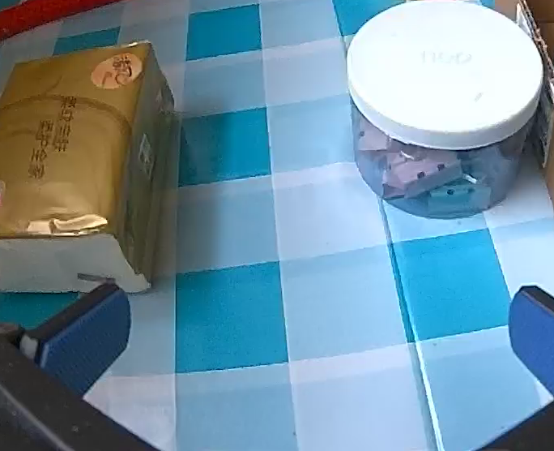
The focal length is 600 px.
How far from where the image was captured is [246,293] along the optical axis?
306 mm

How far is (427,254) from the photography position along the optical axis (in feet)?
1.00

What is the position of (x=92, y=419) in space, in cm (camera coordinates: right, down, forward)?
(-2.5, 2.6, 7.6)

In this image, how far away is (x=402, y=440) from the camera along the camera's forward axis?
0.830ft

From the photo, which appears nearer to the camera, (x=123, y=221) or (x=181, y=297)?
(x=123, y=221)

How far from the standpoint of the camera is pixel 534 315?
0.409ft

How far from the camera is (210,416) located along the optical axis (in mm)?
272

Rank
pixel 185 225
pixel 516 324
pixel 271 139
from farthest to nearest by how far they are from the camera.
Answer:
1. pixel 271 139
2. pixel 185 225
3. pixel 516 324

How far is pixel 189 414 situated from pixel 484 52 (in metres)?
0.23

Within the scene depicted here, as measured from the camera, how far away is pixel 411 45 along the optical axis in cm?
28.9

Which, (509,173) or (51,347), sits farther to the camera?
(509,173)

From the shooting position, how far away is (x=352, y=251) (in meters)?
0.31

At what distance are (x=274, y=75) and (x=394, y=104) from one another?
142 millimetres

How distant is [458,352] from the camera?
0.27 metres

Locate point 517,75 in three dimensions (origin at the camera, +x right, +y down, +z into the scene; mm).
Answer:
(115, -71, 269)

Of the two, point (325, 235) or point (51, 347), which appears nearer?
point (51, 347)

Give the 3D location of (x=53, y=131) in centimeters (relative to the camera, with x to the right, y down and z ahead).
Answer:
(-11.9, -4.7, 30.3)

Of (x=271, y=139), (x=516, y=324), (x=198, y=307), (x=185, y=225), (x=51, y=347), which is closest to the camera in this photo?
(x=51, y=347)

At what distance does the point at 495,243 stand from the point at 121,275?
0.19 meters

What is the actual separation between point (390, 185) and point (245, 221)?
0.08 meters

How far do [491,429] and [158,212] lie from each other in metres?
0.21

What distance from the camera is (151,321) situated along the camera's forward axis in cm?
30.5

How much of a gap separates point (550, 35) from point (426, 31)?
137 mm
